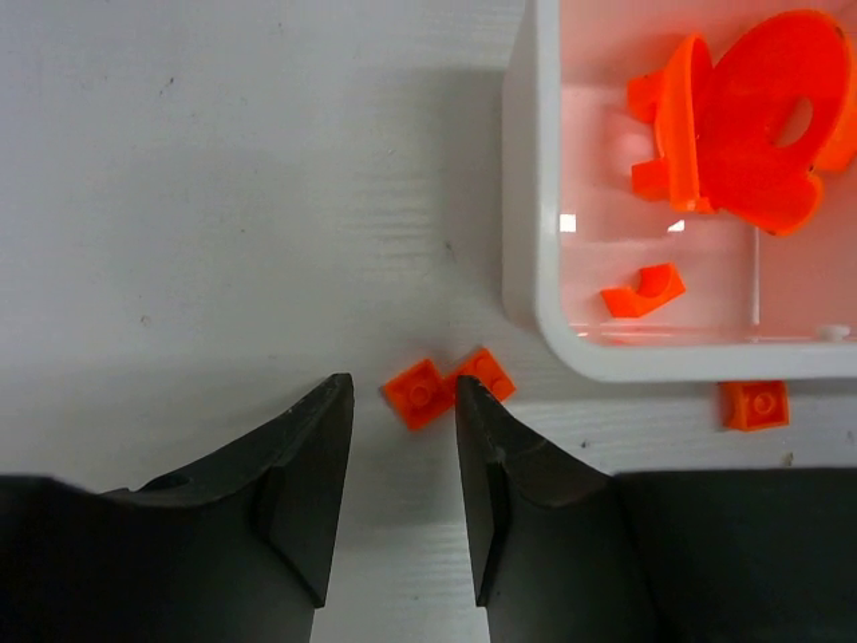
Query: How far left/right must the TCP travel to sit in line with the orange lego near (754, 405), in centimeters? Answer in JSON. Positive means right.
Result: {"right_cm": 10.5}
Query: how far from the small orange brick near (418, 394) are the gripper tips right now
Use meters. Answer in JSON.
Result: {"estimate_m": 0.005}
